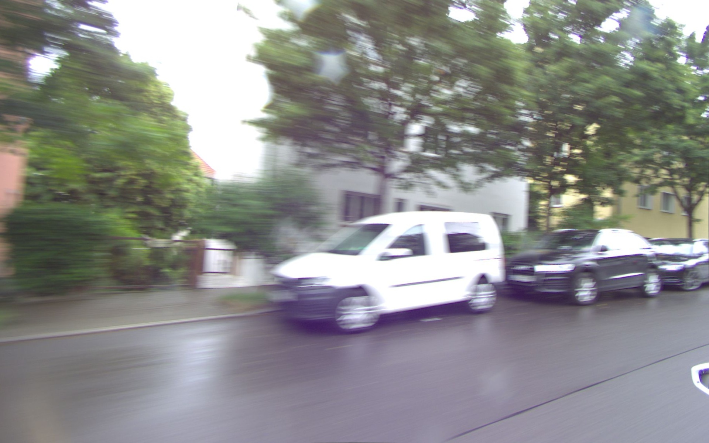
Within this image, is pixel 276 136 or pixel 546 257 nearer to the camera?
pixel 546 257

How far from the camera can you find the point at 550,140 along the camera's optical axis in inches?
468

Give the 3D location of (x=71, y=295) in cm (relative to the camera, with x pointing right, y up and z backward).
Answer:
(-672, -161, -855)

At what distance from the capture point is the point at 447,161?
30.3 ft

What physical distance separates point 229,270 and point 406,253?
961 cm

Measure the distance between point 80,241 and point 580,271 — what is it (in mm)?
11377

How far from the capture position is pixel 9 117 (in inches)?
233

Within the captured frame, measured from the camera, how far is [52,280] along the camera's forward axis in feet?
28.1

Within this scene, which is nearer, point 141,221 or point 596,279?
point 596,279

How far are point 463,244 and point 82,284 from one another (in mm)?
9146

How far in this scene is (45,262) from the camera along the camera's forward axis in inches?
334

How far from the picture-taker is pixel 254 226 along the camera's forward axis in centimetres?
674

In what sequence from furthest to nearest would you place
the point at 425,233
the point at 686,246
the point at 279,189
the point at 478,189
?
the point at 478,189 > the point at 686,246 > the point at 279,189 > the point at 425,233

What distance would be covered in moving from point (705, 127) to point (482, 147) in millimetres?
9932

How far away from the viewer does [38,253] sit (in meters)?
8.31

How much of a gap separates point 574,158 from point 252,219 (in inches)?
498

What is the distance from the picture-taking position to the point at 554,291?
7516mm

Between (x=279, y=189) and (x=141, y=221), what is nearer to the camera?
(x=279, y=189)

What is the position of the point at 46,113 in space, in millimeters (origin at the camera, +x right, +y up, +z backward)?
(-5736, 1956, -6713)

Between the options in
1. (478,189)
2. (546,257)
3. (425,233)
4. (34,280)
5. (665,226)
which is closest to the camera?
(425,233)

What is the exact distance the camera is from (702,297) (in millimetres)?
8214

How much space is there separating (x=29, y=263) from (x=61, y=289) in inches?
33.9

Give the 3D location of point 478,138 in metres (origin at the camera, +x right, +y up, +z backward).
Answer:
(3.33, 2.25, -9.98)
